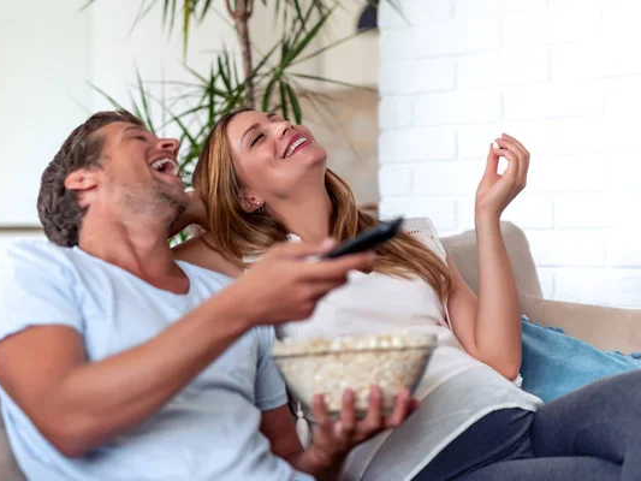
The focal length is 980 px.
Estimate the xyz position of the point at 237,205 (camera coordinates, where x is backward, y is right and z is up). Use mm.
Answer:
(-1928, -163, 70)

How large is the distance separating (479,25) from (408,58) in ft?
0.80

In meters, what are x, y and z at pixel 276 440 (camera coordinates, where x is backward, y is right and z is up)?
(-1.48, -0.07, -0.30)

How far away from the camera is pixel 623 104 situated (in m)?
2.84

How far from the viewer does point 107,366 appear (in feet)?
3.49

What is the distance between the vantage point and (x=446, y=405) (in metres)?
1.54

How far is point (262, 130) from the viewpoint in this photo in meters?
1.93

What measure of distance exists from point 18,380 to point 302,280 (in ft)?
1.20

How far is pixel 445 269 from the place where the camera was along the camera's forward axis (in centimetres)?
192

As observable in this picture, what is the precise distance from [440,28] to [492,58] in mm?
196

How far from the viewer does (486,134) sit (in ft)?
9.82

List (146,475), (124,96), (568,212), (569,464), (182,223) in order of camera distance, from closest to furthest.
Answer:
(146,475) → (569,464) → (182,223) → (568,212) → (124,96)

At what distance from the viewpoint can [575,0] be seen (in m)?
2.89

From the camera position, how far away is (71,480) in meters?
1.21

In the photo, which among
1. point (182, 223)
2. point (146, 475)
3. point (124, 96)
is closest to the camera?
point (146, 475)

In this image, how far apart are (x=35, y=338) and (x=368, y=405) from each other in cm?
40

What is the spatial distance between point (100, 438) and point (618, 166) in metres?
2.13

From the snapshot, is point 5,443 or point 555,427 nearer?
point 5,443

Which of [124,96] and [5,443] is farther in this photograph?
[124,96]

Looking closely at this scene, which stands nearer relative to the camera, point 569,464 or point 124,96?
point 569,464

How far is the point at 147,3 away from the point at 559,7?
188 centimetres

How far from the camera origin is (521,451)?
5.11ft

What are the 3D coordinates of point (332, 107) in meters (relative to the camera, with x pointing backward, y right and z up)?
(-5.02, 0.06, 0.68)
